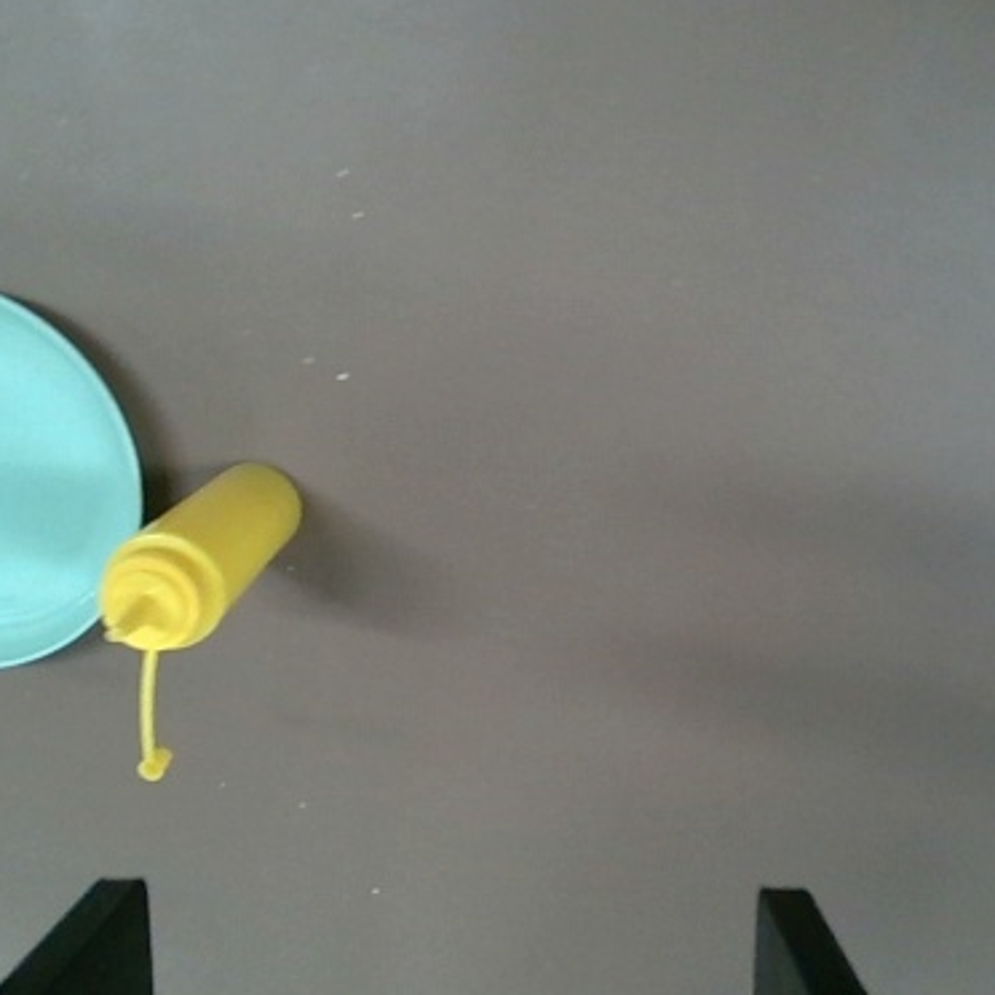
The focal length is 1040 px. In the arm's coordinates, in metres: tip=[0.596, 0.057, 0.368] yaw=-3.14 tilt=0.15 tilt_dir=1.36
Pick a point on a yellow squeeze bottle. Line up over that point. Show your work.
Yellow squeeze bottle: at (177, 576)
Going straight down, the gripper lands at: (524, 464)
Gap right in the image ≈ -0.126 m
Gap up in the image ≈ -0.013 m
Image right, in the arm's axes = (cos(yaw), sin(yaw)) = (cos(-3.14), sin(-3.14)) = (-1.000, -0.002)
Image up, in the arm's axes = (-sin(yaw), cos(yaw)) = (0.002, -1.000)
Move = gap right * image right + gap up * image up = -0.126 * (-1.000, -0.002) + (-0.013) * (0.002, -1.000) = (0.126, 0.013) m
New position = tip + move = (0.596, 0.057) + (0.126, 0.013) = (0.722, 0.070) m
Length of the move = sqrt(0.126^2 + 0.013^2) = 0.127 m
Lined up before the move (within 0.02 m)? 0.127 >= 0.02, so no
